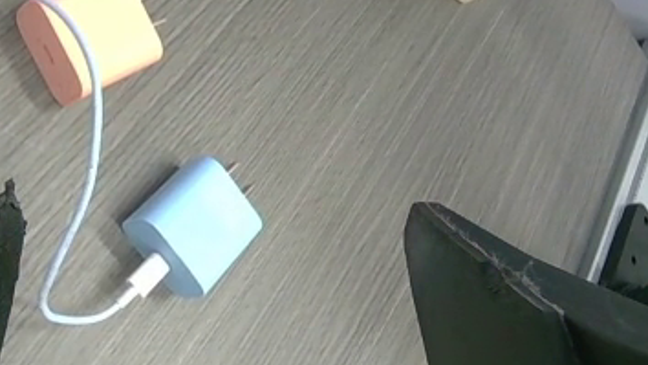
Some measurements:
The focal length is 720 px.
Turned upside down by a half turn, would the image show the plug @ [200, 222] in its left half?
No.
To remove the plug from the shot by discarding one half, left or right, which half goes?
Left.
